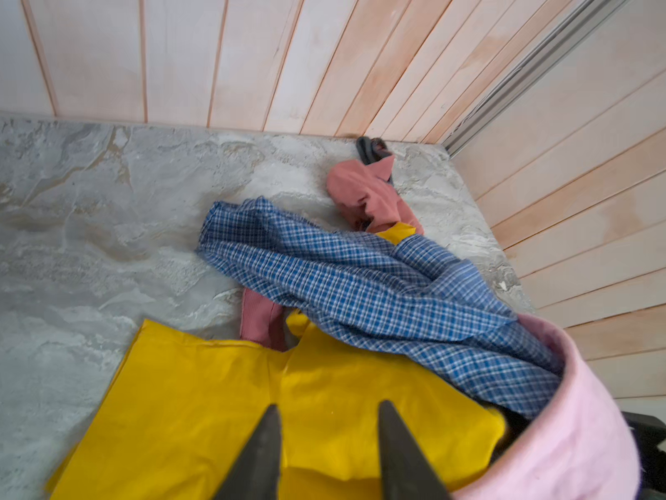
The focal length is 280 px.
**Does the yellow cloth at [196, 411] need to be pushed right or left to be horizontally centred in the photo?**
right

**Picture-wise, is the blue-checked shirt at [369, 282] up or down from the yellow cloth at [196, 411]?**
up

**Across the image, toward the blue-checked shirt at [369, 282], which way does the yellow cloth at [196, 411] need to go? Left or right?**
right

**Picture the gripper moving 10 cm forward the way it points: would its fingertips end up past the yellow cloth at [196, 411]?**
yes

